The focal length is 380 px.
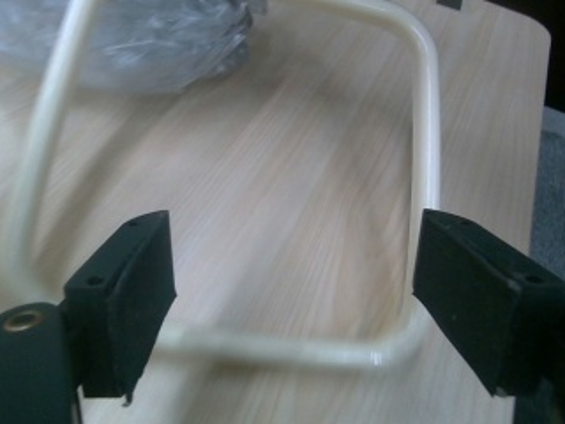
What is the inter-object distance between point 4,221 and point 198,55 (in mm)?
132

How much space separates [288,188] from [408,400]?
0.346ft

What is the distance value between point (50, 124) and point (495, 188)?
0.235 meters

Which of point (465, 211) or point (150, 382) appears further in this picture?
point (465, 211)

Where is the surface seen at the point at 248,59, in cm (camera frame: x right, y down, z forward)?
(-2.3, -9.9, 24.6)

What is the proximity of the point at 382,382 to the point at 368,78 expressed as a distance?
0.188 metres

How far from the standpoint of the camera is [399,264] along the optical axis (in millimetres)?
181

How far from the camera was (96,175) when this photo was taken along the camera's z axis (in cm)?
17.7

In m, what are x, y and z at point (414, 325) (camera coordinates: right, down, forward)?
(0.055, 0.048, 0.165)

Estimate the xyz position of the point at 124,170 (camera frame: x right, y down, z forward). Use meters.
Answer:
(-0.077, -0.020, 0.182)

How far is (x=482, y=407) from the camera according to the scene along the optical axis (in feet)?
0.501

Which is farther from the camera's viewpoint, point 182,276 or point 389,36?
point 389,36

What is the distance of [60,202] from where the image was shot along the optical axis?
166 mm

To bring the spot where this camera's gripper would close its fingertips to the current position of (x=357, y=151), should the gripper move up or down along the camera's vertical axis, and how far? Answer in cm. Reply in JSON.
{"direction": "up", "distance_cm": 4.1}

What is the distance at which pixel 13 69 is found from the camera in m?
0.204

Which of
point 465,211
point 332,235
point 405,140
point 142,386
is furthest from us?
point 405,140

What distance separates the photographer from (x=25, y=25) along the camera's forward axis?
0.738ft

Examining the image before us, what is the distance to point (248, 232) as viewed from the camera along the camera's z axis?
0.576 feet

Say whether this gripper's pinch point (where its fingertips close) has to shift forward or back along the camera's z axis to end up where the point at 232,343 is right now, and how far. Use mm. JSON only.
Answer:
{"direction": "forward", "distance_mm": 34}

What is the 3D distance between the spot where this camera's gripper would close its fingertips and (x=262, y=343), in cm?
5.9

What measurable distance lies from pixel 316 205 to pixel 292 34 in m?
0.147

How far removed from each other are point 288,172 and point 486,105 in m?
0.156

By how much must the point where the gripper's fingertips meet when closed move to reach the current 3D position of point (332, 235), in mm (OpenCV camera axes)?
(21, 5, 70)

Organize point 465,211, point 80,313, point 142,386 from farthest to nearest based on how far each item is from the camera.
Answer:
point 465,211 → point 142,386 → point 80,313

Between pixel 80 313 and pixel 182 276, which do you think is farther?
pixel 182 276

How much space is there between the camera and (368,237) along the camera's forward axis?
186mm

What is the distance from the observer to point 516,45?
1.036ft
